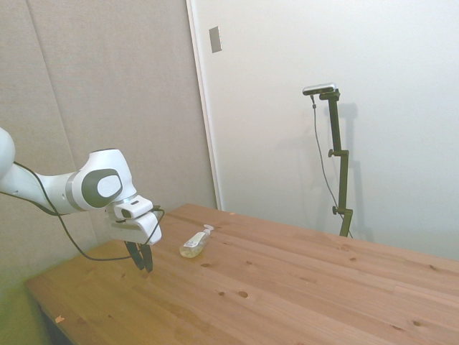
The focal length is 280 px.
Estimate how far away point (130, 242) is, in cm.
78.2
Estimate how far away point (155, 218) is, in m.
0.721
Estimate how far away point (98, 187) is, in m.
0.627
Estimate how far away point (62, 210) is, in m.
0.651
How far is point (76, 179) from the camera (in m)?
0.622
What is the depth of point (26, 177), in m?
0.603
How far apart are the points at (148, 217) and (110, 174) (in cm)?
13.9
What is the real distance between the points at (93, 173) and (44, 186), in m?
0.122
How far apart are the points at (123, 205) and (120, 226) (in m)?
0.092
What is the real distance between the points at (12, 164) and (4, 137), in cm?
4.9
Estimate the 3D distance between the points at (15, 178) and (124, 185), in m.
0.222
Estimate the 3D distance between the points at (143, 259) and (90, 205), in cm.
23.3
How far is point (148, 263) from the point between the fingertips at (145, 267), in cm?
3.1
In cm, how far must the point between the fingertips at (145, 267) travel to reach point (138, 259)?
3.2
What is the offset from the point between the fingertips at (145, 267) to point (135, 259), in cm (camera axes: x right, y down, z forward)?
-2.6, -2.6, -0.6
